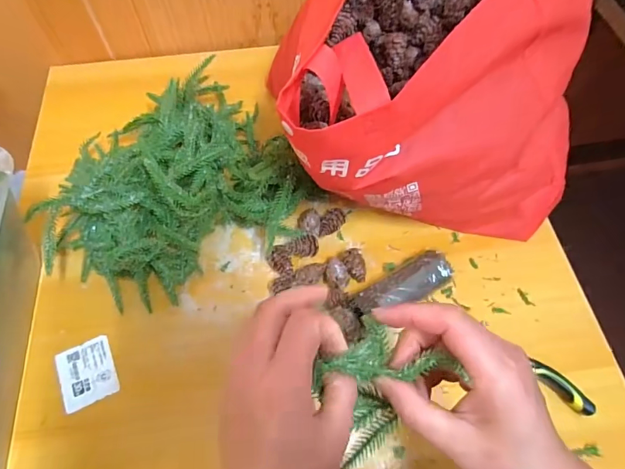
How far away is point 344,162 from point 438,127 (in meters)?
0.090

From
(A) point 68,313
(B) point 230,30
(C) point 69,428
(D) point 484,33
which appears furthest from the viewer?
(B) point 230,30

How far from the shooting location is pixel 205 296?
0.424m

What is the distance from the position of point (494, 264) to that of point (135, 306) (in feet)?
1.230

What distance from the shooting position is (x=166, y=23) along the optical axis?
58.4cm

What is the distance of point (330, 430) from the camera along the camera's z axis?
216mm

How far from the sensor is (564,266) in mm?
450

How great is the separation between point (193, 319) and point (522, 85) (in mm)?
369

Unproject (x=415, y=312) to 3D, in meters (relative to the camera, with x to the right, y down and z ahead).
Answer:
(0.055, 0.042, 0.223)

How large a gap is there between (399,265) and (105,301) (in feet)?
0.999

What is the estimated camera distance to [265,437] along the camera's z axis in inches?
7.75

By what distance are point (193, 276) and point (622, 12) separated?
70.4 centimetres

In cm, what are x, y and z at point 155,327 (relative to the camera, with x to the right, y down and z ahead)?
(-15.5, 9.2, 40.7)

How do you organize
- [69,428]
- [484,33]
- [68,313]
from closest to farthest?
[484,33] < [69,428] < [68,313]

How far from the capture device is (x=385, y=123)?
28.7cm

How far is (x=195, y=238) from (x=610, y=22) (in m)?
0.674

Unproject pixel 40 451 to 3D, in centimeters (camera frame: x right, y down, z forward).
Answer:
(-23.7, 19.0, 35.4)

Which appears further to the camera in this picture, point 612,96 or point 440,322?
point 612,96

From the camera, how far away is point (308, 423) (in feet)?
0.673

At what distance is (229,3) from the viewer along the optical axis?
0.575 m

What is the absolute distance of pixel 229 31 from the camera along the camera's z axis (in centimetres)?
61.2

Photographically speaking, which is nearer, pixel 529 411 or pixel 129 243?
pixel 529 411

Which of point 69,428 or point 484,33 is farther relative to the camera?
point 69,428
